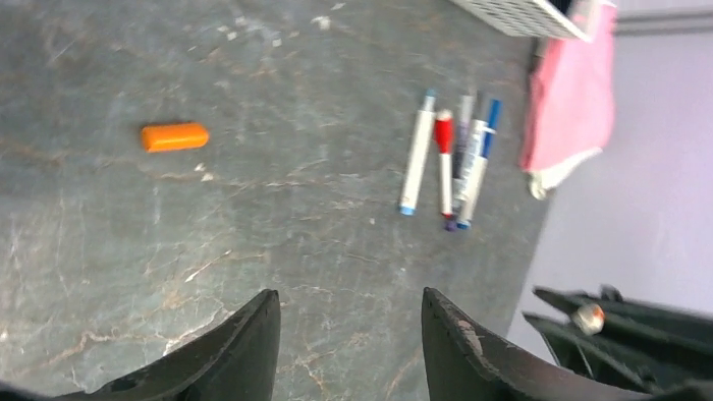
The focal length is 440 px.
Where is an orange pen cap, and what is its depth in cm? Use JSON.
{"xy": [178, 136], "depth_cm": 22.3}
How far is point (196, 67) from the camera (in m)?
0.229
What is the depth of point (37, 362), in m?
0.207
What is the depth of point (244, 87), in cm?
25.3
